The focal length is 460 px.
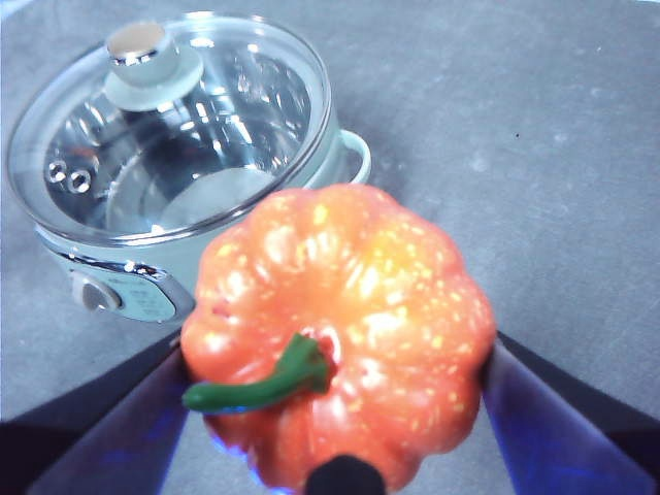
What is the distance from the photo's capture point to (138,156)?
451 mm

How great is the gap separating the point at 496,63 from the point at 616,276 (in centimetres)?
30.2

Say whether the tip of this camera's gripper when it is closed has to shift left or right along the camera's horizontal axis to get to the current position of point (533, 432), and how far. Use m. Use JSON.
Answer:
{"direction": "right", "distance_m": 0.036}

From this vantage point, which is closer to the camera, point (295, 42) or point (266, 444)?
point (266, 444)

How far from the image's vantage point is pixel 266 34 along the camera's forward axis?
1.282ft

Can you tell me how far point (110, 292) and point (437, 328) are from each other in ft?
0.955

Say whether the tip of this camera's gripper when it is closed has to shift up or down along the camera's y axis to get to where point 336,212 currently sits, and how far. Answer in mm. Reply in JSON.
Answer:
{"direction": "up", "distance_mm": 33}

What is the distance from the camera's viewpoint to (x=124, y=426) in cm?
7.6

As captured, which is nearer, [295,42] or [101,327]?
[295,42]

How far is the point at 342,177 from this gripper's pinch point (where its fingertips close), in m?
0.235

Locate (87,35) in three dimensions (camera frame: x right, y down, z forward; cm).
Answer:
(-37.5, -31.5, 69.6)

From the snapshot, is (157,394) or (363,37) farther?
(363,37)

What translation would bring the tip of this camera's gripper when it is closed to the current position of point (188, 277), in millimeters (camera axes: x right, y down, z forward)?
(-101, -4, 181)

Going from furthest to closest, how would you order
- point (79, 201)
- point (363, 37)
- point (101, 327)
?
point (363, 37), point (101, 327), point (79, 201)

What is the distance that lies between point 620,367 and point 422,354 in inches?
12.71

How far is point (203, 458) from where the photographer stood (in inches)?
2.09

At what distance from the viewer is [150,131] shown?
0.445 metres

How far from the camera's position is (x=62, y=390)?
1.248 ft

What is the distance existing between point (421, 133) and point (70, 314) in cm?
38.8

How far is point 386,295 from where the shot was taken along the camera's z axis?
0.318 ft

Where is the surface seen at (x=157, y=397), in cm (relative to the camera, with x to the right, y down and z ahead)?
(-3.5, 2.9, 9.0)

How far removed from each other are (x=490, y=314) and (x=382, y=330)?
0.085 ft

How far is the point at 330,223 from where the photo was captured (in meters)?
0.101

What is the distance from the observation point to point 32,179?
0.345 m

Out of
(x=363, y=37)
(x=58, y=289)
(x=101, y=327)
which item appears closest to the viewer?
(x=101, y=327)

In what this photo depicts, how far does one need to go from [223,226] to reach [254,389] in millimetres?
214

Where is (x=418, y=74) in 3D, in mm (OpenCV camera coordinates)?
(96, -207, 563)
